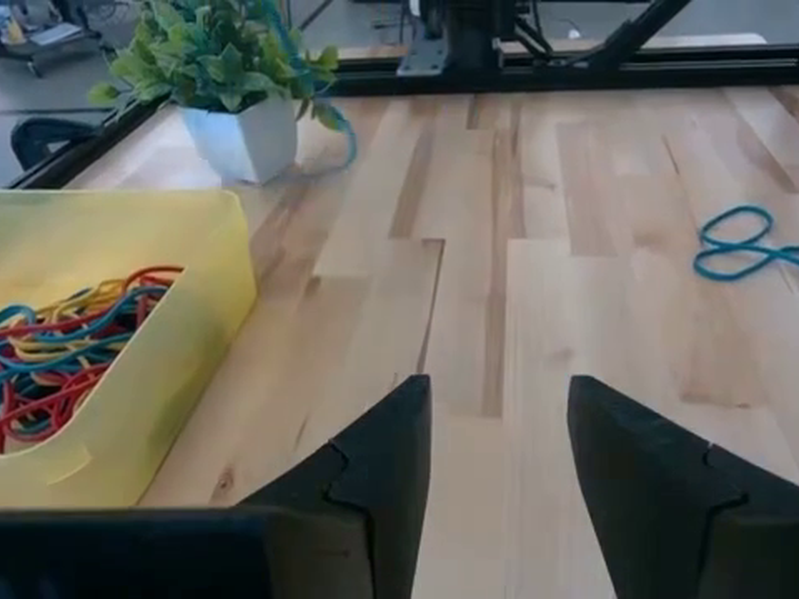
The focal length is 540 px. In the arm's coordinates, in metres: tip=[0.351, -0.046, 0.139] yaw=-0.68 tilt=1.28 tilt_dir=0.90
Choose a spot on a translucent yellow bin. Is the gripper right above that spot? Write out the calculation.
Translucent yellow bin: pixel (12, 248)
Spot straight below the gripper: below the image
Error right in the image ≈ -0.315 m
Error up in the image ≈ 0.238 m
Image right, in the arm's axes = (cos(yaw), sin(yaw)) = (cos(-0.68), sin(-0.68)) = (0.778, -0.629)
Image up, in the arm's axes = (-sin(yaw), cos(yaw)) = (0.629, 0.778)
Move = error right × image right + error up × image up = -0.315 × (0.778, -0.629) + 0.238 × (0.629, 0.778) = (-0.095, 0.383) m
Goal = tip + move = (0.351, -0.046) + (-0.095, 0.383) = (0.256, 0.337) m
Distance to move = √((-0.095)² + 0.383²) = 0.395 m
Lined up (within 0.02 m)? 0.395 ≥ 0.02, so no
